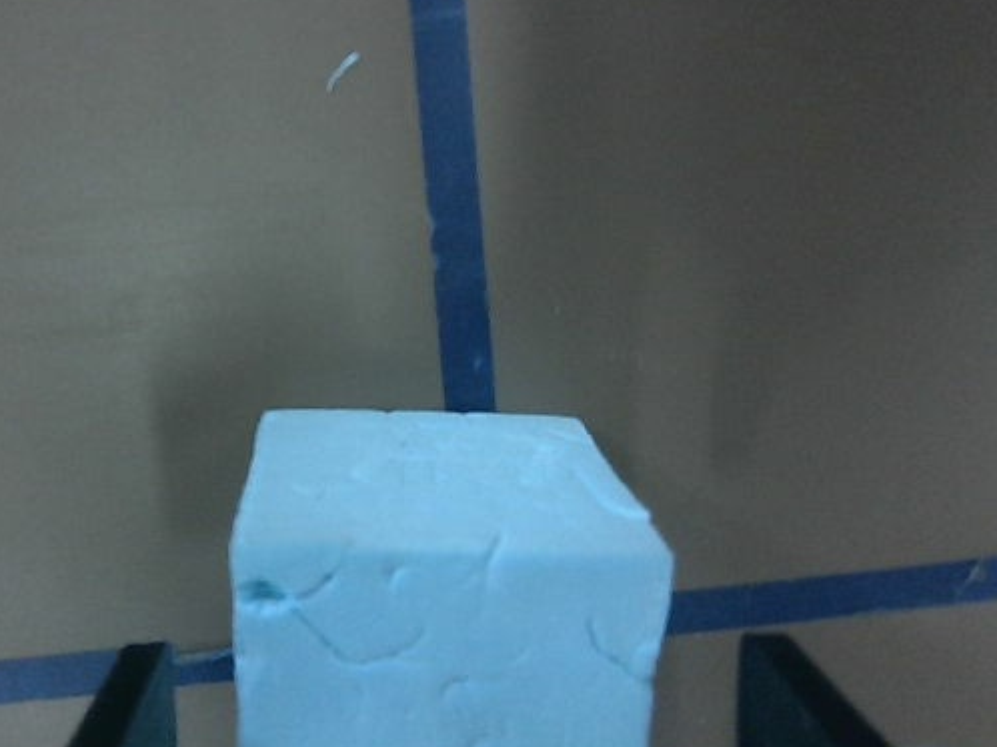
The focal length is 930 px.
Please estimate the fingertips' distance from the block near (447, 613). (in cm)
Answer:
Approx. 4.2 centimetres.
